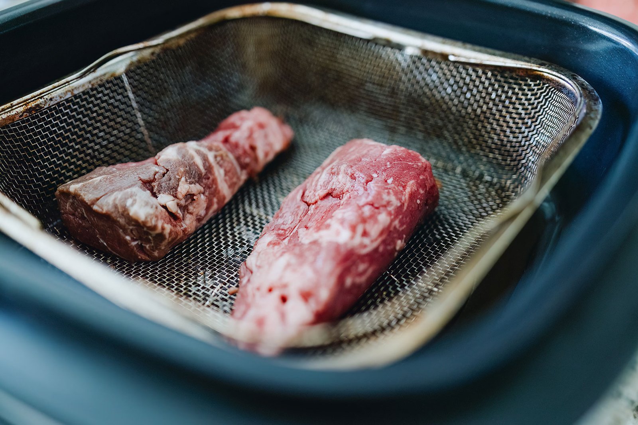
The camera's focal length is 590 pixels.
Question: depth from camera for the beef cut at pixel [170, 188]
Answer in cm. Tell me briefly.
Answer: It's about 27.8 cm away.

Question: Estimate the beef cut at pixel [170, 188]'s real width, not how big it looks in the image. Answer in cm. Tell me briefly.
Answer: It measures about 4.0 cm.

